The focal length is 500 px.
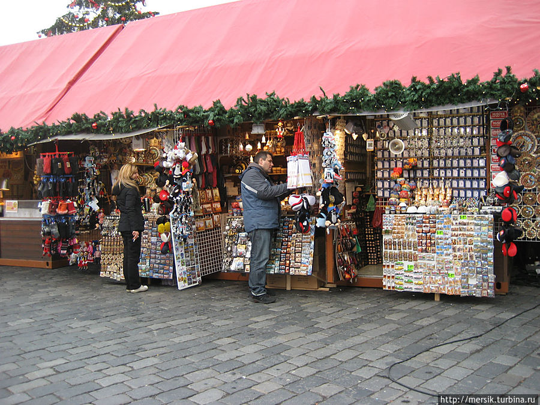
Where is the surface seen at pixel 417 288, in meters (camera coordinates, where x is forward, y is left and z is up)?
(6.19, -1.85, -1.07)

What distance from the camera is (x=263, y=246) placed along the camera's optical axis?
6508 millimetres

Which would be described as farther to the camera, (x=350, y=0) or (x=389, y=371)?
(x=350, y=0)

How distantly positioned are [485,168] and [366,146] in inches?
77.8

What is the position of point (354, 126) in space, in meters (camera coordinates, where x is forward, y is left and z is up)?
(7.21, -1.24, 1.10)

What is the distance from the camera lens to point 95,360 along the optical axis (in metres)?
4.45

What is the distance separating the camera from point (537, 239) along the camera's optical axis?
21.8 feet

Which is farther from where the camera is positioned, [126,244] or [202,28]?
[202,28]

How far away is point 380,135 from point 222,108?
2228 millimetres

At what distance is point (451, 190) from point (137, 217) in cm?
435

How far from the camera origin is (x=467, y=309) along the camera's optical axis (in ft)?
19.2

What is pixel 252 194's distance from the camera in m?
6.52

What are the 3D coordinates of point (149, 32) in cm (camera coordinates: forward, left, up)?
(935, 227, 322)

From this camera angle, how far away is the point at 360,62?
6531mm

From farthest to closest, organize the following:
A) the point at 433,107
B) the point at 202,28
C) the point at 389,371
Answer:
the point at 202,28 → the point at 433,107 → the point at 389,371

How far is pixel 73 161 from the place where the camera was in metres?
8.58

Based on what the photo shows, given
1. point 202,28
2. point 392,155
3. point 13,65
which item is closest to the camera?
point 392,155

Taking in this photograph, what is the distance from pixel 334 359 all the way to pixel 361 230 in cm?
405

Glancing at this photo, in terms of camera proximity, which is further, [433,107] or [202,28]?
[202,28]

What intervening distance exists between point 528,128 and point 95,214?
718 centimetres

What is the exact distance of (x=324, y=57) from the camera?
6.86 meters

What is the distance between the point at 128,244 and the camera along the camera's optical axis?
23.0 ft

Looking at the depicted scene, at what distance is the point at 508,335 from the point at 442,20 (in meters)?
4.13
